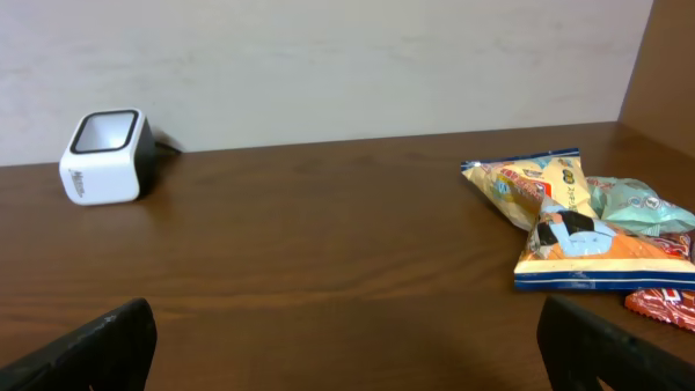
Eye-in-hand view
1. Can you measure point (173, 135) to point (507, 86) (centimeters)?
Roughly 53.3 cm in a straight line.
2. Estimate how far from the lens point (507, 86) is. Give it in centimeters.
59.6 cm.
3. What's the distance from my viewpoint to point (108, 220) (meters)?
Its depth is about 0.439 m.
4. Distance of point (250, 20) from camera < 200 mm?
no
